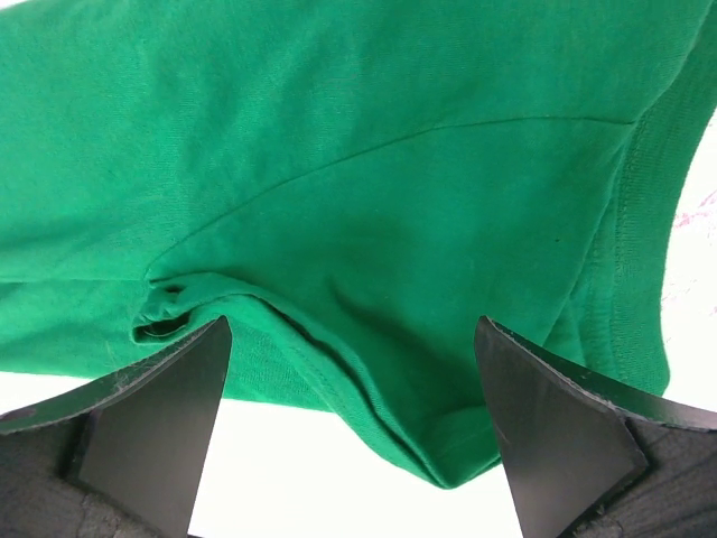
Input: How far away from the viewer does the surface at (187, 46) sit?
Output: 15.1 cm
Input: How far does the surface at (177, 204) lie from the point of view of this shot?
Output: 17.8 cm
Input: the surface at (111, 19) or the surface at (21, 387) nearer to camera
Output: the surface at (111, 19)
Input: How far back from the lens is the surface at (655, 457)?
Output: 6.0 cm
